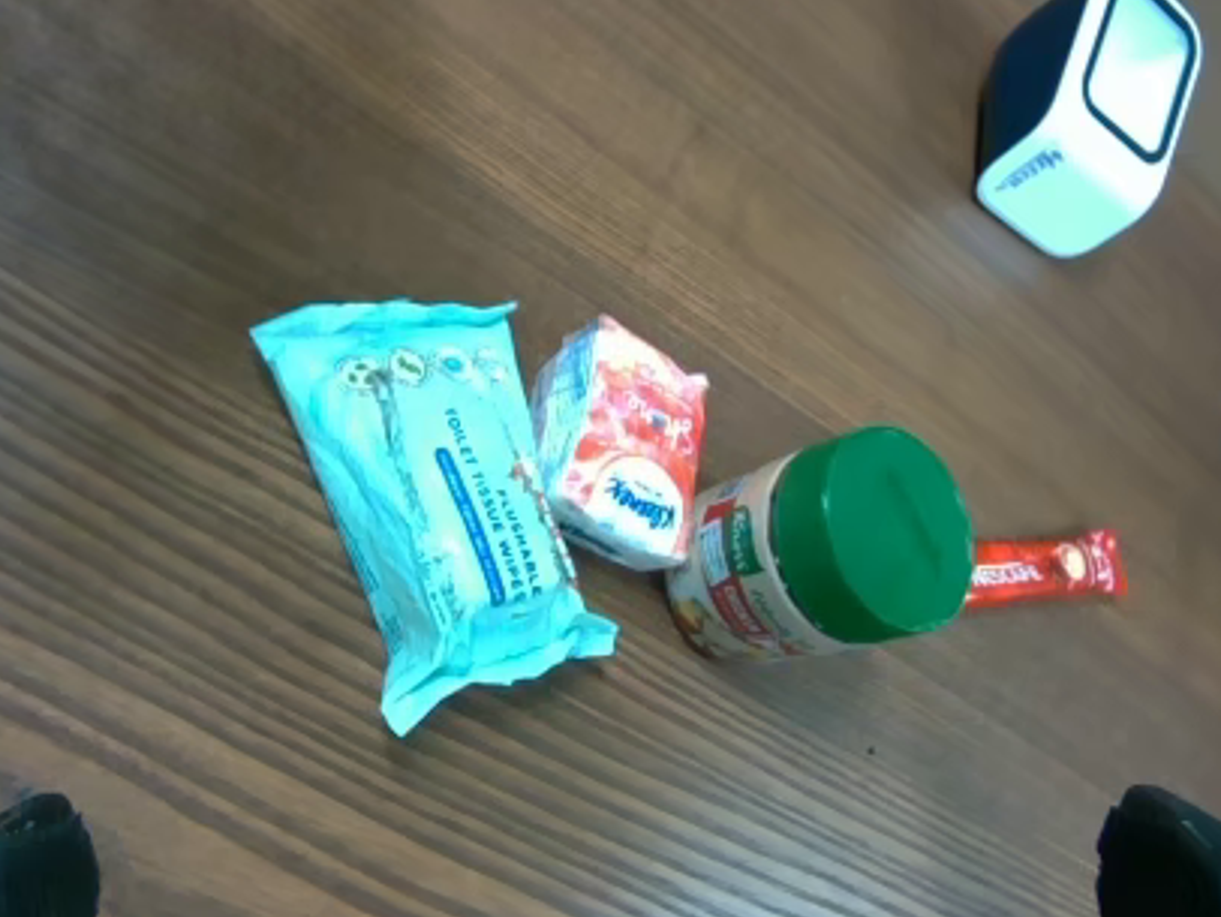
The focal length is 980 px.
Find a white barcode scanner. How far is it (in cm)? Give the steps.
Location: (1096, 64)
Opposite edges: (992, 76), (1178, 134)
Span in pixels = sqrt((1178 - 992)^2 + (134 - 76)^2) = 195 px
Actual span: about 10.1 cm
Depth = focal length * actual span / span in pixels = 980 * 10.1 / 195 = 50.8 cm
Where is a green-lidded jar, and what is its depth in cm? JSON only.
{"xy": [828, 539], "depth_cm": 28.3}
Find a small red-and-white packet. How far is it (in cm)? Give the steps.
Location: (615, 398)
Opposite edges: (596, 550), (631, 333)
Span in pixels = sqrt((631 - 596)^2 + (550 - 333)^2) = 220 px
Actual span: about 7.4 cm
Depth = focal length * actual span / span in pixels = 980 * 7.4 / 220 = 33.0 cm
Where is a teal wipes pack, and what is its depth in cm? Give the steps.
Location: (395, 374)
Opposite edges: (377, 305), (507, 683)
Span in pixels = sqrt((507 - 377)^2 + (683 - 305)^2) = 400 px
Actual span: about 11.9 cm
Depth = focal length * actual span / span in pixels = 980 * 11.9 / 400 = 29.2 cm
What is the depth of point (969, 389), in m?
0.479
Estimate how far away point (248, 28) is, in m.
0.320
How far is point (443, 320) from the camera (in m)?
0.305
